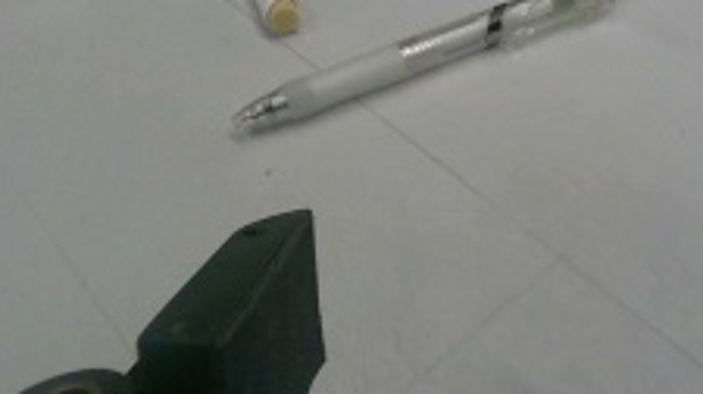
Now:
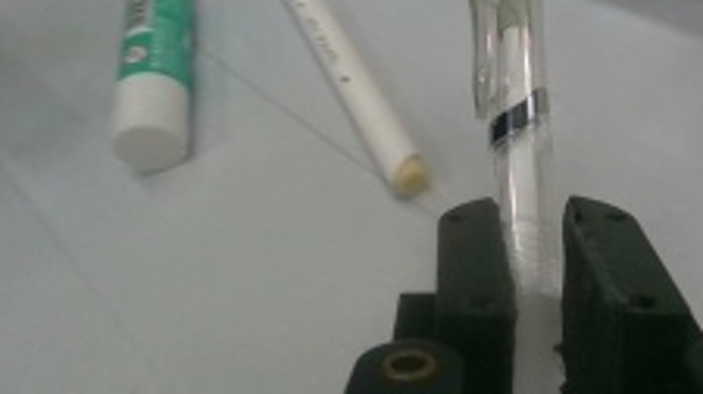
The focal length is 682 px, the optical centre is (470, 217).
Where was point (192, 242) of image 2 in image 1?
[48, 35]
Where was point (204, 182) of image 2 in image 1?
out of view
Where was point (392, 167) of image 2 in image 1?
[266, 5]
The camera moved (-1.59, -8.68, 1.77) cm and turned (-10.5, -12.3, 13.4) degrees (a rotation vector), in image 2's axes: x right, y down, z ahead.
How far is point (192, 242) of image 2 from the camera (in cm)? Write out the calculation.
Match in image 1: (48, 35)
Lens distortion: small
With the camera's turn undone = (48, 35) rotated by (10.5, 12.3, -13.4) degrees = (171, 5)
Shift in y = 5 − 242 = -237 px
Pixels from centre = 5 − 217 = -212 px
Depth = (focal length × move down − pixels from centre × move ahead) ÷ shift = (682 × (-8.68) − (-212) × 1.77) ÷ (-237) = (-5919.76 − (-375.24)) ÷ (-237) = -5544.52 ÷ (-237) = 23.4 cm
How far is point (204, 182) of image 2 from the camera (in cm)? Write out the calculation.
Match in image 1: out of view, so can't triangulate
Depth by eye ≈ 24.4 cm
